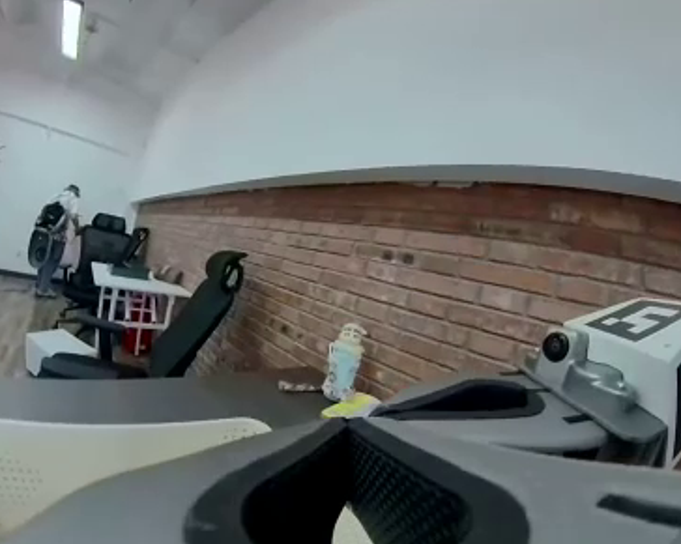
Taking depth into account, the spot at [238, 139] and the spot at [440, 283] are 1.301 m apart.
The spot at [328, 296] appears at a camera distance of 1.001 m.
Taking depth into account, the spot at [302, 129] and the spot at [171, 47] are 3.078 m apart.
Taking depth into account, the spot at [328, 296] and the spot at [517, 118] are 0.777 m apart.
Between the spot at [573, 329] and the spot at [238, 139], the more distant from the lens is the spot at [238, 139].
